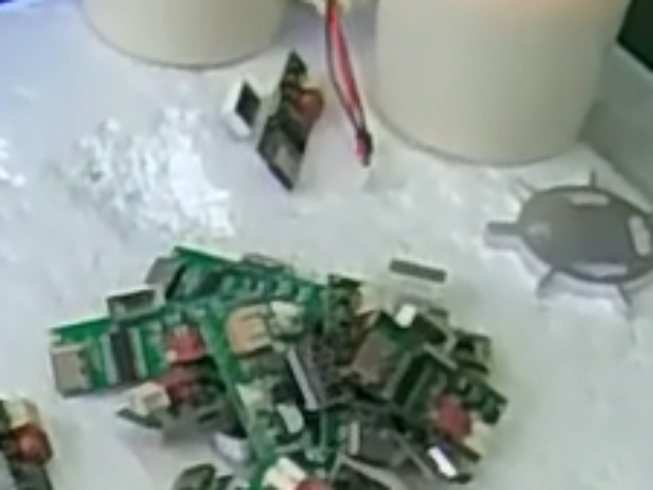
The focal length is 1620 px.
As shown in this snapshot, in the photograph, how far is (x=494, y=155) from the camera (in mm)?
390

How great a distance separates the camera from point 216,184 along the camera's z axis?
0.379m

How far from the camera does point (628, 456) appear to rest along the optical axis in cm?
33.5

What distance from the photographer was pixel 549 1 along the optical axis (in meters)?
0.364

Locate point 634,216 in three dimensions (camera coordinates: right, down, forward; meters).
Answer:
(0.070, -0.007, 0.381)

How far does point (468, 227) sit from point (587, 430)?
0.190 ft

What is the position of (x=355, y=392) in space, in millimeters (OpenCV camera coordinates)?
(5, 28, 311)

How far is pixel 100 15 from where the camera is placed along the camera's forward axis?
0.409 metres

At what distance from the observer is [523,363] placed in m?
0.350

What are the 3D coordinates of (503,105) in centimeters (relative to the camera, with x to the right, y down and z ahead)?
(4.1, -3.3, 38.2)

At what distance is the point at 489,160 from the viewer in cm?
39.0

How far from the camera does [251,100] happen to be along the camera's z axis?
1.254 feet

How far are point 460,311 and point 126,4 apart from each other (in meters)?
0.120

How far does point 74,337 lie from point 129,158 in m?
0.068

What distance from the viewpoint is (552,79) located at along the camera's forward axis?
1.240 feet

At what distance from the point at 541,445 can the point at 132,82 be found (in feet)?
0.439
